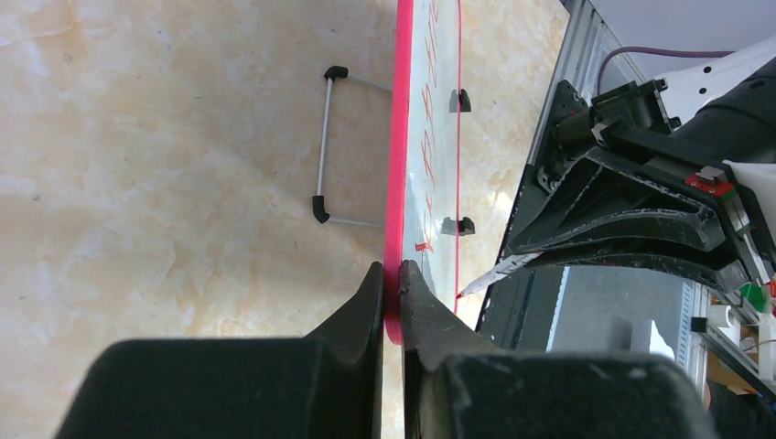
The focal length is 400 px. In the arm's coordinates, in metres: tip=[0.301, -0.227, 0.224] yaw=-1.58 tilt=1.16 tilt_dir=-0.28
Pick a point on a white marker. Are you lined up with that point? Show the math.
White marker: pixel (512, 262)
Where the gripper would land if it went straight down: (261, 288)
Gap right in the picture ≈ 0.136 m
Gap up in the picture ≈ 0.015 m
Picture right, in the arm's axes = (cos(yaw), sin(yaw)) = (cos(-1.58), sin(-1.58)) = (-0.009, -1.000)
Picture up, in the arm's axes = (-sin(yaw), cos(yaw)) = (1.000, -0.009)
Move = gap right × picture right + gap up × picture up = 0.136 × (-0.009, -1.000) + 0.015 × (1.000, -0.009) = (0.014, -0.136) m
New position = tip + move = (0.301, -0.227) + (0.014, -0.136) = (0.315, -0.363) m
Distance to move = √(0.014² + (-0.136)²) = 0.137 m
Lined up (within 0.02 m)? 0.137 ≥ 0.02, so no
